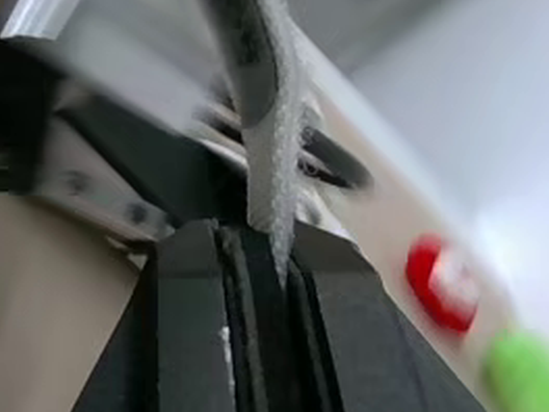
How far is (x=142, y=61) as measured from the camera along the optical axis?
0.442 feet

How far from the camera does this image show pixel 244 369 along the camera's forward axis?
0.219 ft

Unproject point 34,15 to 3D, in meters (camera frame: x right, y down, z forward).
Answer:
(-0.039, -0.031, 0.127)

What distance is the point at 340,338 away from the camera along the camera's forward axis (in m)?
0.069

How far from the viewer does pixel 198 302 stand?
0.233ft

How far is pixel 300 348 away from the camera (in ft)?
0.228

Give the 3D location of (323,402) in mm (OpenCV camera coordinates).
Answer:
(4, 15, 65)

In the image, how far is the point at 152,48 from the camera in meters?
0.135

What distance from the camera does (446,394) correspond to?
6.8 centimetres

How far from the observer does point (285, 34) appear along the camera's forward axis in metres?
0.085

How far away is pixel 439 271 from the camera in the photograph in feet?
1.927

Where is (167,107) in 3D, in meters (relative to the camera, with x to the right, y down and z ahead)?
(-0.019, -0.017, 0.139)
